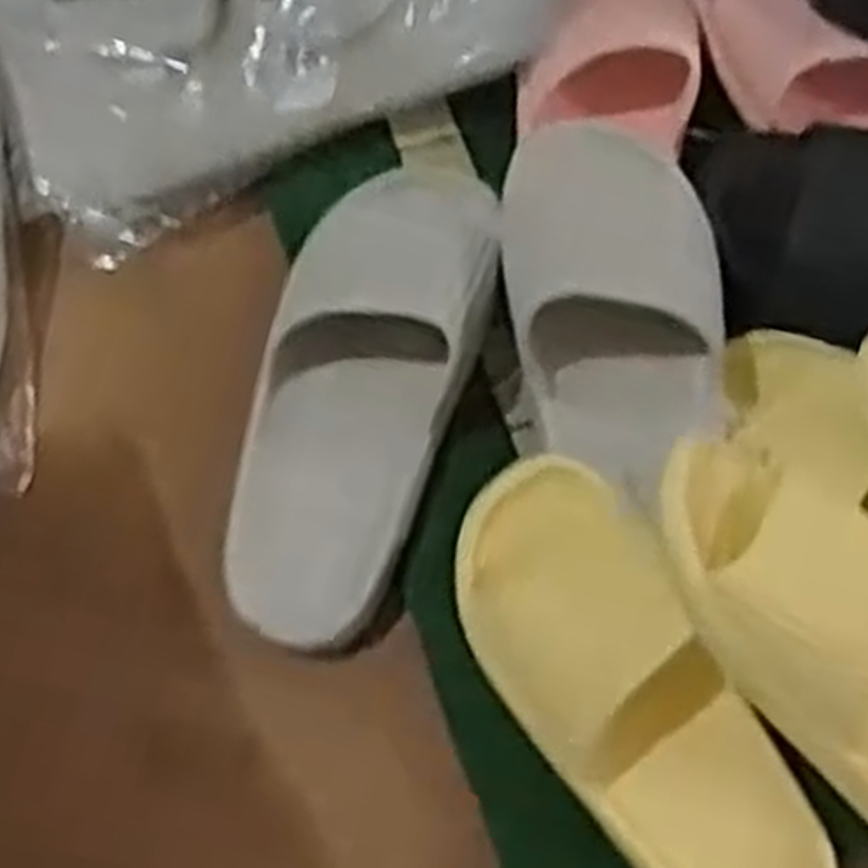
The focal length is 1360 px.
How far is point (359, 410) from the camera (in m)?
0.685
